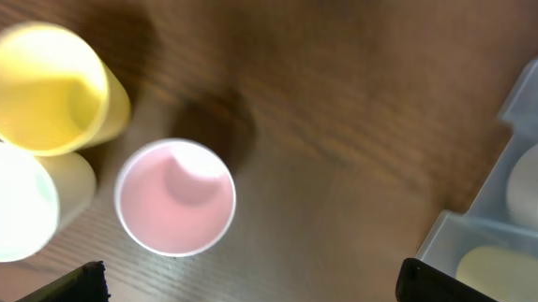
Could you tell me how far to the left or right the cup at pixel (17, 194) is from the fingers (inches)? Round it.
6 inches left
Advance the TCP 3 inches along its approach direction: would it remain short of the cup at pixel (17, 194)? Yes or no?
yes
